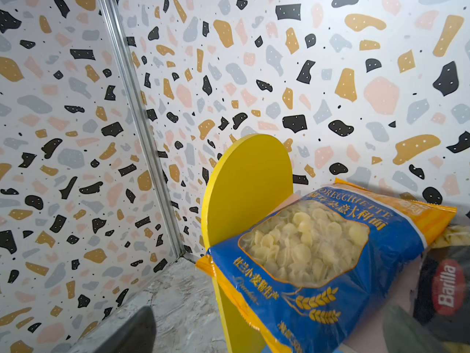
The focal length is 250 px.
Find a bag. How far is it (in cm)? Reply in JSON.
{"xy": [313, 266], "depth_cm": 25.4}
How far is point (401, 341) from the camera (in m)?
0.08
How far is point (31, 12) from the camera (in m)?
0.57
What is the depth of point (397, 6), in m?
0.38
